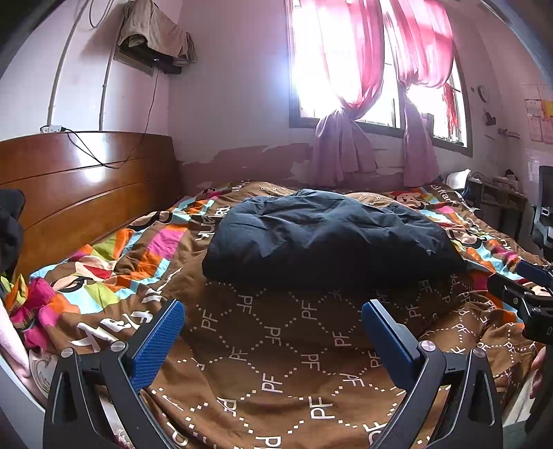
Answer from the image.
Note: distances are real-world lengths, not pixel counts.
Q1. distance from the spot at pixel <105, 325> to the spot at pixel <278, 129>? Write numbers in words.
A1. One hundred forty-three centimetres

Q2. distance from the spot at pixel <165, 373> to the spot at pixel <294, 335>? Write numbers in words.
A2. Nineteen centimetres

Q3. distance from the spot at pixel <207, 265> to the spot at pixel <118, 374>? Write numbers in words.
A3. Twenty-seven centimetres

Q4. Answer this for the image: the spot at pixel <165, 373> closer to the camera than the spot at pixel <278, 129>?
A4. Yes

